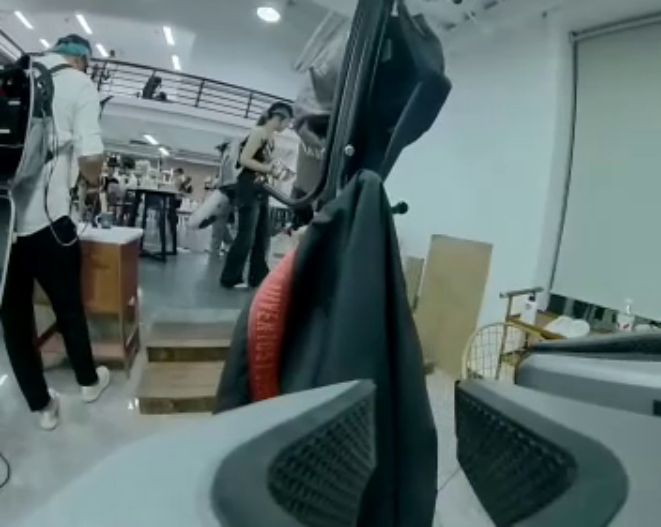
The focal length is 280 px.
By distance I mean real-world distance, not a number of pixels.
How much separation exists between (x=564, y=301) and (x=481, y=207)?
2.850ft

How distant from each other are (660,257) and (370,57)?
1687 mm

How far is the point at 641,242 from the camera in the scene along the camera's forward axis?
90.9 cm

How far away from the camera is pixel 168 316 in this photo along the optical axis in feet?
6.452

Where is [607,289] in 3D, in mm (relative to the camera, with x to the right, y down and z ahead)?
(1512, 181, 1093)

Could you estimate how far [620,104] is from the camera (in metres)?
0.936

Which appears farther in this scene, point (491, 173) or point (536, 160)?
point (491, 173)

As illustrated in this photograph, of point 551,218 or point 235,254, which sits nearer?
point 551,218

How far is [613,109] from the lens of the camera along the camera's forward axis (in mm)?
988

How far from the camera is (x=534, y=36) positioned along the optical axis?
4.171 ft

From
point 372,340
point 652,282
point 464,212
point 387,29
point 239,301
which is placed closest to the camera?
point 372,340

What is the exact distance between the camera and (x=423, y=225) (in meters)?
2.355

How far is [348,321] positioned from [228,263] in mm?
2555

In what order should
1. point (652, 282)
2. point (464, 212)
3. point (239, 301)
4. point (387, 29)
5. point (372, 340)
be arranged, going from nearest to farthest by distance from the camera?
point (372, 340) → point (387, 29) → point (652, 282) → point (464, 212) → point (239, 301)

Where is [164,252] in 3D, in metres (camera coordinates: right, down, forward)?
(-1.816, -0.102, 3.075)

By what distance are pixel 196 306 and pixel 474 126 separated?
2524mm

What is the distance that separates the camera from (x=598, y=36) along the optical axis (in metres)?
0.974

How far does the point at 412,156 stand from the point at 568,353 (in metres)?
2.731

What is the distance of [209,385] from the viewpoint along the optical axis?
1.490 meters

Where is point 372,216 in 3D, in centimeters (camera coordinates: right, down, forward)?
(3.1, -3.5, 21.0)

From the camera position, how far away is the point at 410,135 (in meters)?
0.307

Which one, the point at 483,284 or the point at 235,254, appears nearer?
the point at 483,284

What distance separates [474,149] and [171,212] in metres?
3.216
